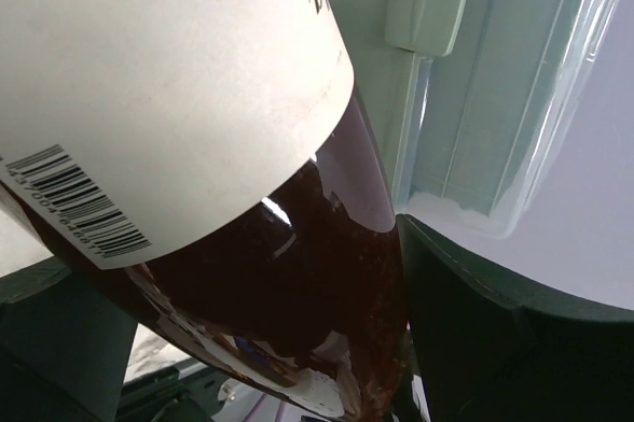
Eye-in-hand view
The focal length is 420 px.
Does the end effector need a leftward or rightward shift to align with the white label at pixel (153, 45)?
Answer: left
What's the camera's distance to the white label at pixel (153, 45), in m? Digits only.
Answer: 0.056
from the fingertips, is the bottle under 0.12 m away
Answer: Yes.
